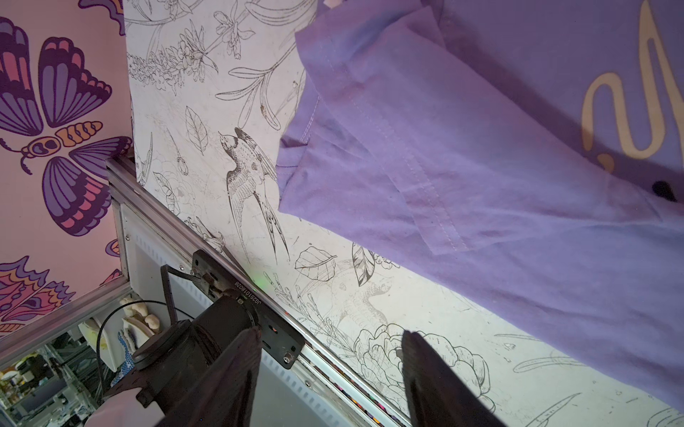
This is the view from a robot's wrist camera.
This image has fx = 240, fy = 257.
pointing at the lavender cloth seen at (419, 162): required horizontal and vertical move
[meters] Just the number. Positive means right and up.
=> [0.063, 0.038]
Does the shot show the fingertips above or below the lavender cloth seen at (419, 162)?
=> below
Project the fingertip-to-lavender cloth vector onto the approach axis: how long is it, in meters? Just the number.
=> 0.105
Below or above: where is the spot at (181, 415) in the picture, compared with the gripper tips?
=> below
